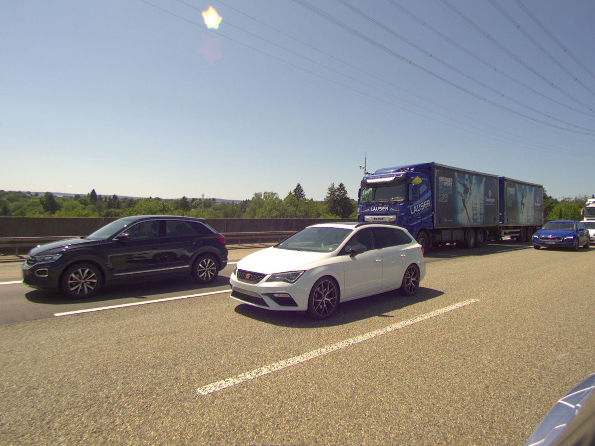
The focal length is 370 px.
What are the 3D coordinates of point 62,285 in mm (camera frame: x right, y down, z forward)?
(-4193, 1074, 6326)

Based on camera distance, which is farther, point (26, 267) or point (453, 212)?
point (453, 212)

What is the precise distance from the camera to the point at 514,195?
2346cm

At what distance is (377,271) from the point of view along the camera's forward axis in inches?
258

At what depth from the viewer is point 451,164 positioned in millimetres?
17847

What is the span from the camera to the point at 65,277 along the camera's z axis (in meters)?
6.35

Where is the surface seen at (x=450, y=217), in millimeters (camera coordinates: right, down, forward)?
(7101, -253, 17725)

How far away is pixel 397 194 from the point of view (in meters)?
17.9

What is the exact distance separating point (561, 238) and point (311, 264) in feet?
59.9

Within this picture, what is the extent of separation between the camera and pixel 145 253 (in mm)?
7352

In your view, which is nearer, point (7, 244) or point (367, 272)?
point (367, 272)

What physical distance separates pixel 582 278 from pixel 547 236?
435 inches

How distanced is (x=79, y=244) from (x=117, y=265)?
2.56 ft

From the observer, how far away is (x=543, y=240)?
19235 mm

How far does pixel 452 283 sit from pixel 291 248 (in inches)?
176

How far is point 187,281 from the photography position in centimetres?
851

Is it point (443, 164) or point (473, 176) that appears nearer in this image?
point (443, 164)

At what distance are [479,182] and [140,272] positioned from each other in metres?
18.3

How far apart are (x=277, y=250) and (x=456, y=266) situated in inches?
305

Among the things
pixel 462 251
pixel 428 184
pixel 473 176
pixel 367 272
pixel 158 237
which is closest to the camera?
pixel 367 272

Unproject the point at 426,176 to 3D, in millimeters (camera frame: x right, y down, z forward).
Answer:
(5564, -1946, 16397)

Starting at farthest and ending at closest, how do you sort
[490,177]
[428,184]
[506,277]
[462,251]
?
[490,177] > [462,251] > [428,184] > [506,277]

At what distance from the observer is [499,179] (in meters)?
21.8
